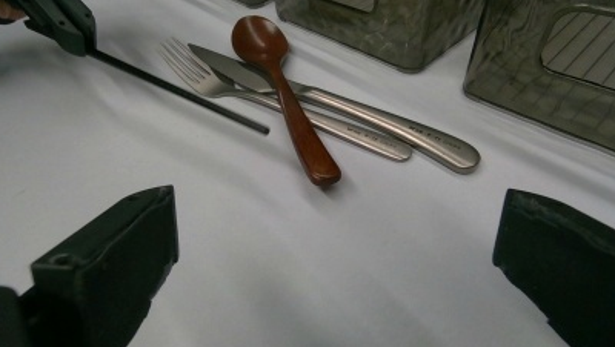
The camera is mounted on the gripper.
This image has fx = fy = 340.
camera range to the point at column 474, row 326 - 119 mm
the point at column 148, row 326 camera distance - 135 mm
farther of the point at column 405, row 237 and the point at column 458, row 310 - The point at column 405, row 237
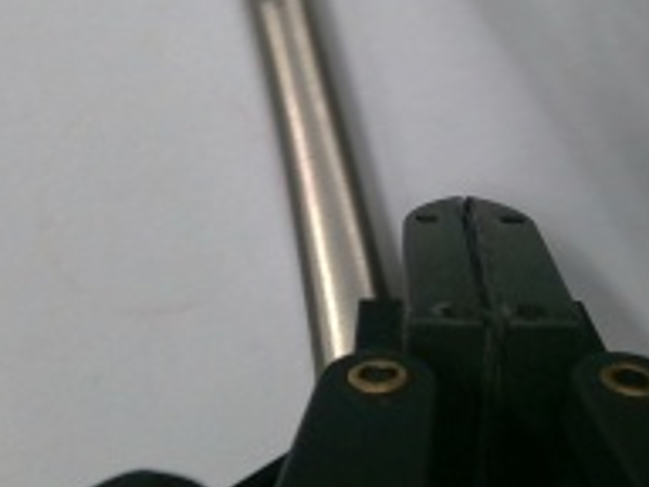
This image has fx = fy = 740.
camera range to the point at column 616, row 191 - 107 mm
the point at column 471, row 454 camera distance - 74 mm
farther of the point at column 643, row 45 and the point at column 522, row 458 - The point at column 643, row 45
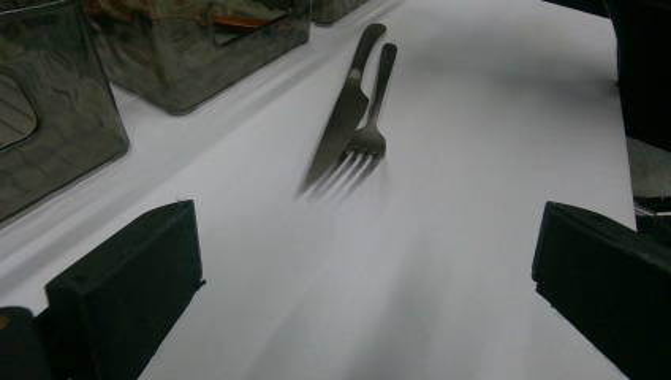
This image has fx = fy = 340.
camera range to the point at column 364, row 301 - 146 mm
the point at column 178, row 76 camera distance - 194 mm
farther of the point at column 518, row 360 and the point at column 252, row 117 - The point at column 252, row 117
